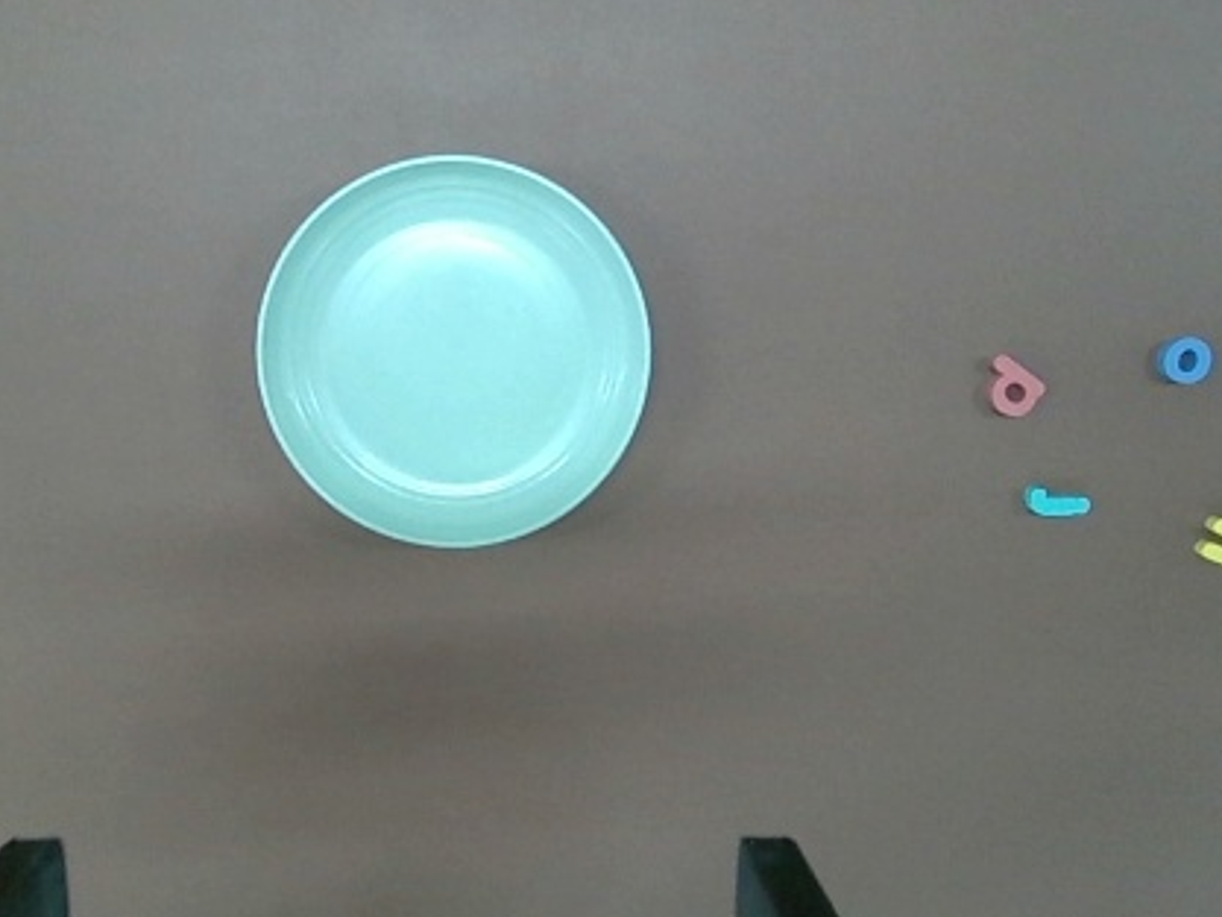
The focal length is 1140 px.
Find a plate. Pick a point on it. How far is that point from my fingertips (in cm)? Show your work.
Where the fingertips would meet: at (406, 863), depth ~ 16.4 cm
Plate: at (452, 347), depth ~ 58.9 cm
Forward = object depth - fingertip depth = 58.9 - 16.4 = 42.5 cm
Right of the fingertips ~ -0.3 cm
Down from the fingertips ~ -10.8 cm
Distance = sqrt(forward**2 + right**2 + down**2) = sqrt(42.5**2 + (-0.3)**2 + (-10.8)**2) = 43.9 cm
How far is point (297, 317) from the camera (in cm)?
57.9
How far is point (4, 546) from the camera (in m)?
0.610
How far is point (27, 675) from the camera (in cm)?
62.2
